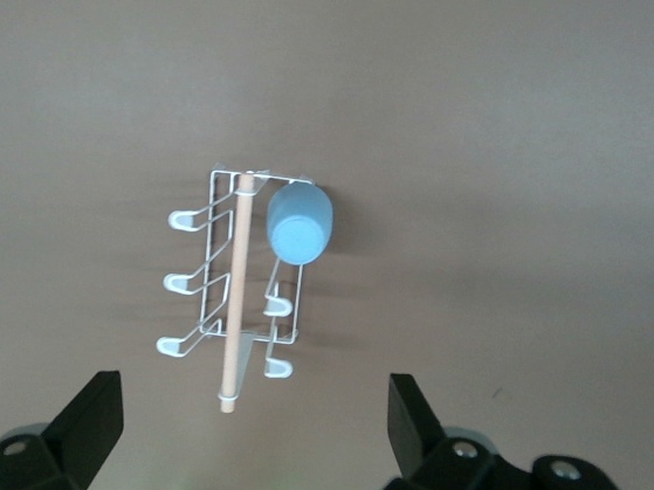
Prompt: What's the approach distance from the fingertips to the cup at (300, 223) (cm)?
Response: 28.4 cm

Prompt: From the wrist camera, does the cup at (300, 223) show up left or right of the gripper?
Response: right

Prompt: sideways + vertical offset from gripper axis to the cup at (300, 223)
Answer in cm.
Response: 2.6 cm to the right, 4.3 cm up

